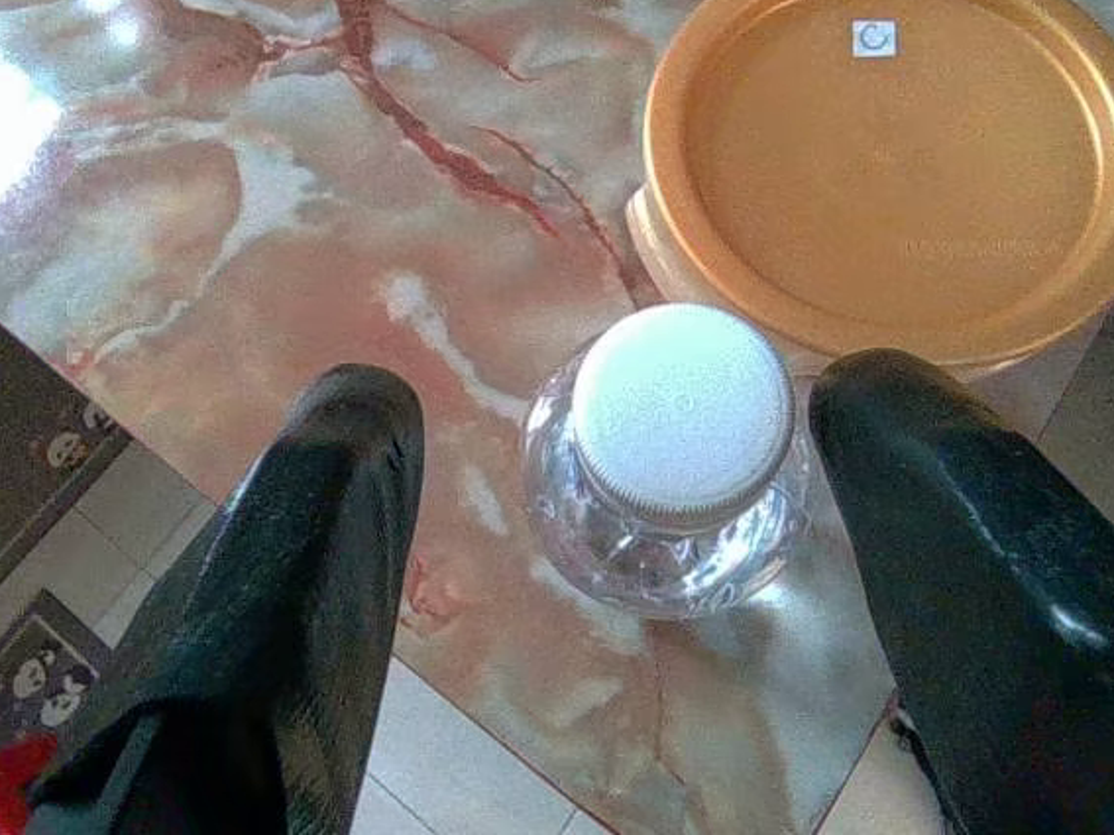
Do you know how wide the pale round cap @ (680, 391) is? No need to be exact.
around 3 cm
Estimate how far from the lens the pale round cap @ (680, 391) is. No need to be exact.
around 10 cm
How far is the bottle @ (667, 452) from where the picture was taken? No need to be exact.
around 10 cm
